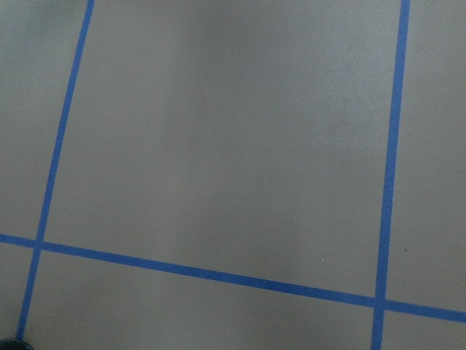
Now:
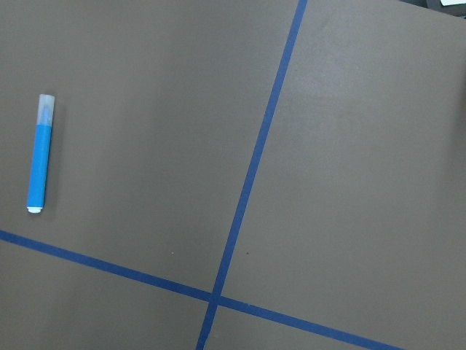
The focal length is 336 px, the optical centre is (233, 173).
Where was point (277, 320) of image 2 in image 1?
[456, 319]
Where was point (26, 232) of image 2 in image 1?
[174, 260]
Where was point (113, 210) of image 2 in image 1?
[254, 225]
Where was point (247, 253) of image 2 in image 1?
[406, 249]
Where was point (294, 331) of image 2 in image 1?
out of view
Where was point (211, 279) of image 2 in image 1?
[371, 283]
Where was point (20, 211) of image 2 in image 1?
[164, 240]
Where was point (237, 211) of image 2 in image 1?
[383, 206]
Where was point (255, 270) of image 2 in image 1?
[419, 267]
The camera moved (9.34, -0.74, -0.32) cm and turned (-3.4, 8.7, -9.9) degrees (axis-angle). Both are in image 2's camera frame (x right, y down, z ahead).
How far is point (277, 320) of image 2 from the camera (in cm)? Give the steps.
Same point in image 1: (456, 319)
Lens distortion: small
Corrected for the turn = (456, 319) rotated by (3.4, -8.7, 9.9) degrees = (362, 314)
Parallax in x = 362 - 277 = 85 px
Pixels from centre = 362 - 233 = 129 px
Depth = (focal length * move right - pixels from centre * move ahead) / parallax = (336 * 9.34 - 129 * (-0.32)) / 85 = (3138.24 - (-41.28)) / 85 = 3179.52 / 85 = 37.4 cm
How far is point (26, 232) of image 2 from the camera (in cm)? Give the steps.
Same point in image 1: (174, 260)
Lens distortion: small
Corrected for the turn = (174, 260) rotated by (3.4, -8.7, 9.9) degrees = (108, 226)
Parallax in x = 108 - 26 = 82 px
Pixels from centre = 108 - 233 = -125 px
Depth = (focal length * move right - pixels from centre * move ahead) / parallax = (336 * 9.34 - (-125) * (-0.32)) / 82 = (3138.24 - 40) / 82 = 3098.24 / 82 = 37.8 cm
